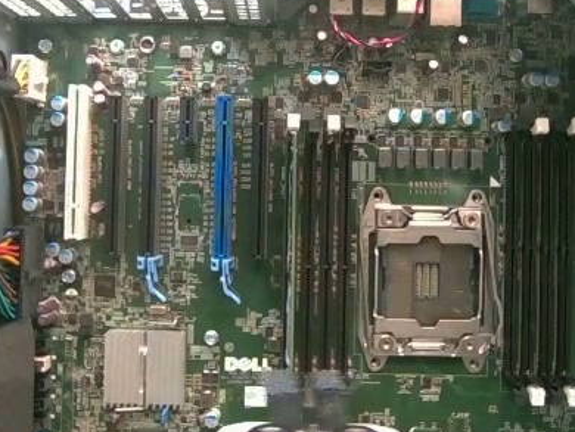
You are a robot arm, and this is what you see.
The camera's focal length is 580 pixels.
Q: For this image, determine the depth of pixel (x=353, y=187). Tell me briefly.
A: About 332mm.
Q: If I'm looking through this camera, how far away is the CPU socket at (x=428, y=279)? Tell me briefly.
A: Estimated at 333mm.
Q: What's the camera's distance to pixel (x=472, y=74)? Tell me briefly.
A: About 331mm.
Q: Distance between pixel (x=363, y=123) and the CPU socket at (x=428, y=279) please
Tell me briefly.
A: Just about 96mm.
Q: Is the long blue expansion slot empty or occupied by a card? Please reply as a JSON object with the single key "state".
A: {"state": "empty"}
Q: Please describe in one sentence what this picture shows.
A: The picture shows a green computer motherboard seen from above, with expansion slots on the left, memory slots, a metal-framed processor socket on the right and a grey heat sink at the lower left.
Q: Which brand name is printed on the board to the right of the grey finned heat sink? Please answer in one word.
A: Dell
